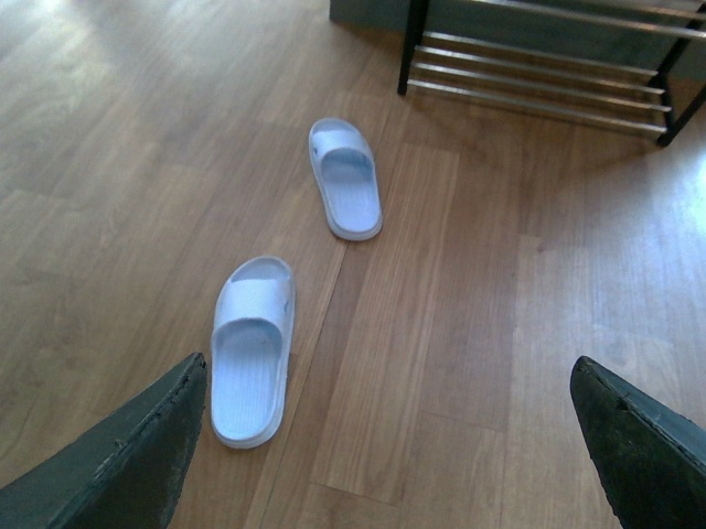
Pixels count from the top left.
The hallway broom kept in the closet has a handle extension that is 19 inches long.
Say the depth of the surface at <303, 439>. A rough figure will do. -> 521 millimeters
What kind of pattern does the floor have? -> The floor has a wood-grain pattern laid out in planks.
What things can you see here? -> I can see two pale slide sandals, a rack with metal bars and dark legs, a wood-look floor, and two black gripper fingers.
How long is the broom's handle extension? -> 19 inches
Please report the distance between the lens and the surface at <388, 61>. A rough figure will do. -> 926 millimeters
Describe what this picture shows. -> A gripper's two black fingers point toward a wood-look floor where two pale slide sandals lie apart, with a slatted rack behind them.
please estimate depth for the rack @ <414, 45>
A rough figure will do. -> 811 millimeters
